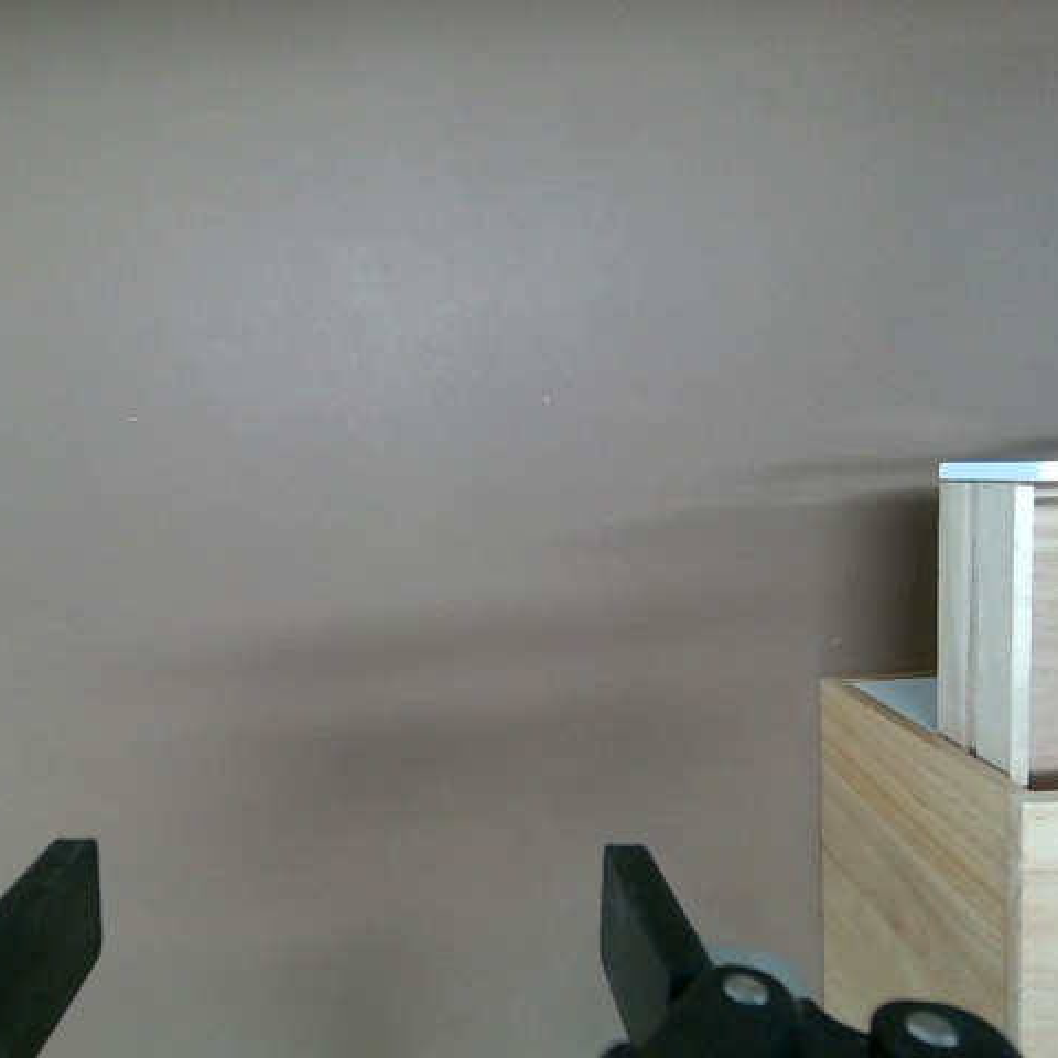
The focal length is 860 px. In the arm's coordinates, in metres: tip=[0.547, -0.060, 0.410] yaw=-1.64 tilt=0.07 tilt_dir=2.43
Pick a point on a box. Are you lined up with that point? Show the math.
Box: pixel (940, 849)
Going straight down, the gripper lands at: (419, 542)
Offset right in the image: about 0.276 m
Offset up in the image: about -0.144 m
Image right, in the arm's axes = (cos(yaw), sin(yaw)) = (cos(-1.64), sin(-1.64)) = (-0.069, -0.998)
Image up, in the arm's axes = (-sin(yaw), cos(yaw)) = (0.998, -0.069)
Move = offset right * image right + offset up * image up = 0.276 * (-0.069, -0.998) + (-0.144) * (0.998, -0.069) = (-0.163, -0.266) m
Goal = tip + move = (0.547, -0.060) + (-0.163, -0.266) = (0.384, -0.326) m
Distance to move = sqrt((-0.163)^2 + (-0.266)^2) = 0.312 m
Lined up (within 0.02 m)? 0.312 >= 0.02, so no
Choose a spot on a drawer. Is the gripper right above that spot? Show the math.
Drawer: pixel (1021, 618)
Going straight down, the gripper lands at: (419, 542)
Offset right in the image: about 0.289 m
Offset up in the image: about -0.013 m
Image right, in the arm's axes = (cos(yaw), sin(yaw)) = (cos(-1.64), sin(-1.64)) = (-0.069, -0.998)
Image up, in the arm's axes = (-sin(yaw), cos(yaw)) = (0.998, -0.069)
Move = offset right * image right + offset up * image up = 0.289 * (-0.069, -0.998) + (-0.013) * (0.998, -0.069) = (-0.033, -0.288) m
Goal = tip + move = (0.547, -0.060) + (-0.033, -0.288) = (0.514, -0.348) m
Distance to move = sqrt((-0.033)^2 + (-0.288)^2) = 0.290 m
Lined up (within 0.02 m)? 0.290 >= 0.02, so no
